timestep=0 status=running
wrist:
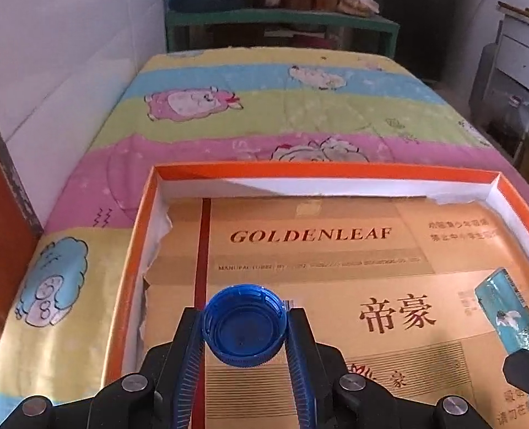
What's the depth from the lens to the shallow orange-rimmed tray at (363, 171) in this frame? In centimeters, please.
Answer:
About 25.1 cm
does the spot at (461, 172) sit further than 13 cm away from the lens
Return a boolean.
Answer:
True
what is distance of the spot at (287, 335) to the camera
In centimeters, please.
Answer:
About 10.8 cm
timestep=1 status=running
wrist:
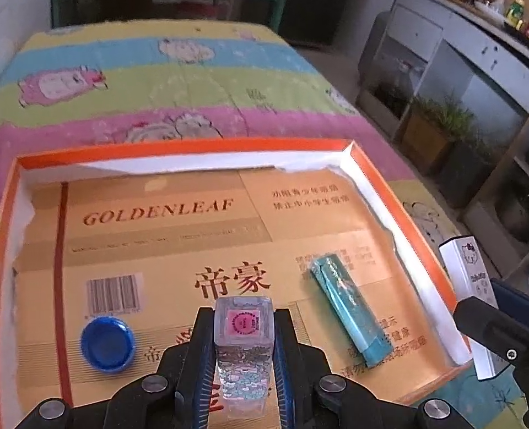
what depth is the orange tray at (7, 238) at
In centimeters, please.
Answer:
About 17.4 cm
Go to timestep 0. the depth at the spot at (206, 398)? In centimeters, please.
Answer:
About 14.5 cm
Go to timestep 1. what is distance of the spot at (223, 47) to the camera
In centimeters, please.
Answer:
About 51.6 cm
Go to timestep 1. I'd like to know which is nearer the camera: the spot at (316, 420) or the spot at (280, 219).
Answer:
The spot at (316, 420)
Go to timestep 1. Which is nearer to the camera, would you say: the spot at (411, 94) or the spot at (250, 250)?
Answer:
The spot at (250, 250)
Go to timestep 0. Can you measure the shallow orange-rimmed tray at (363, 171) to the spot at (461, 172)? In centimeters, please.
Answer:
About 9.6 cm
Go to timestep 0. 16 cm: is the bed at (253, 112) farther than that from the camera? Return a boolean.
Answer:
True
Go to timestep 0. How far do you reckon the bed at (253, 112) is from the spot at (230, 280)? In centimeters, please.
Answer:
About 24.0 cm
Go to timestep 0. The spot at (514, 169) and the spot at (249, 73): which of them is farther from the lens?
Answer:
The spot at (249, 73)
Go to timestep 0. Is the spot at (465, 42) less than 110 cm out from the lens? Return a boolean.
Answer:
False
